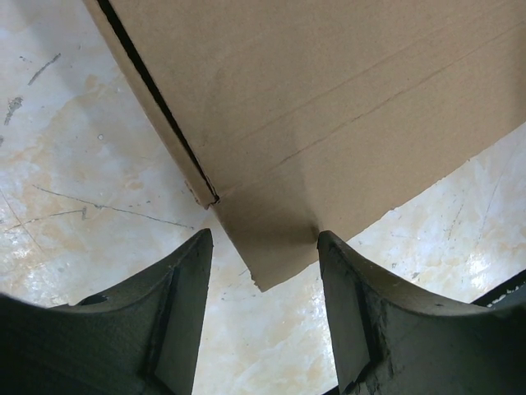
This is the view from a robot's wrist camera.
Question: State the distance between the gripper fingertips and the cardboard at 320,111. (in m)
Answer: 0.061

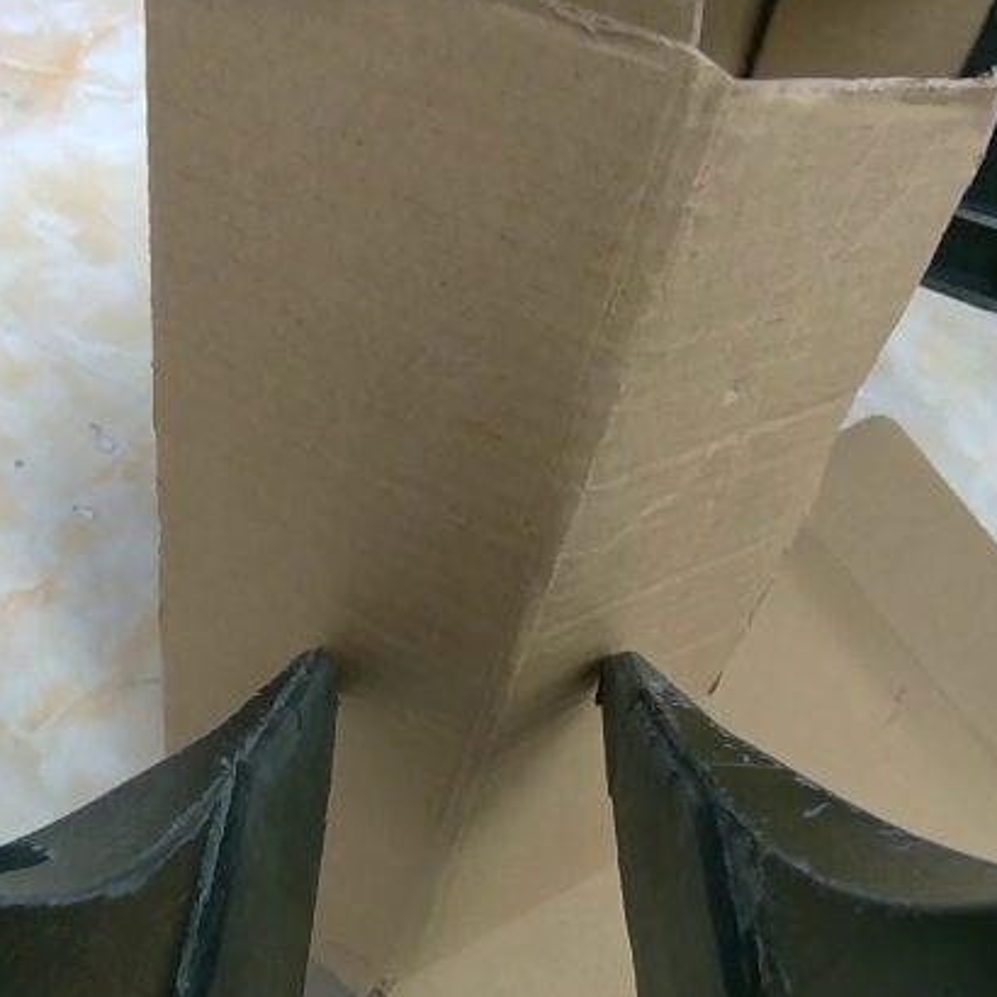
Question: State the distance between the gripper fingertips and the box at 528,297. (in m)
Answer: 0.065

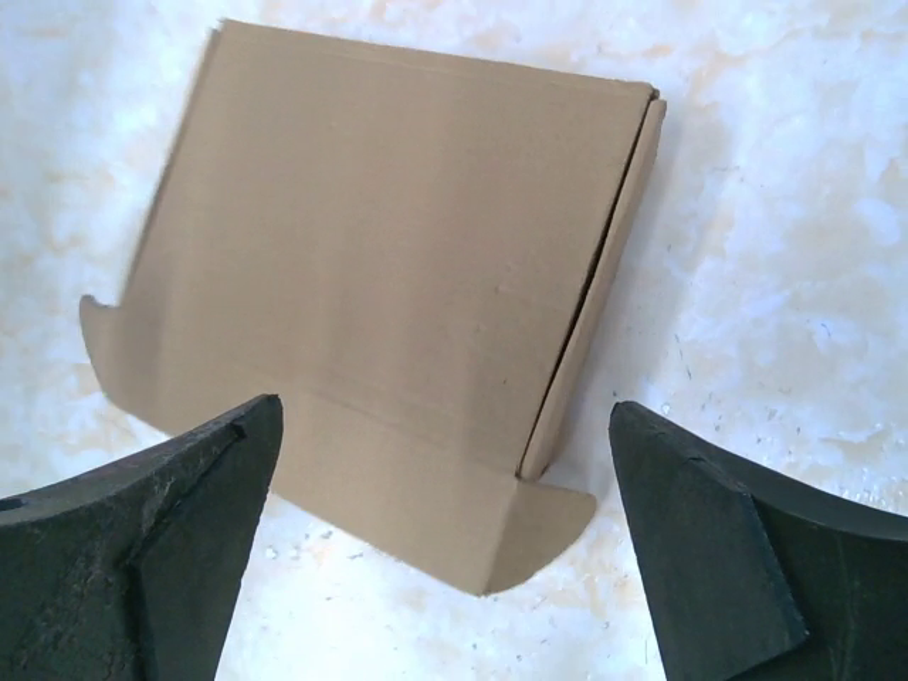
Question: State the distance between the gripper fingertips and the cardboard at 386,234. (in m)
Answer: 0.148

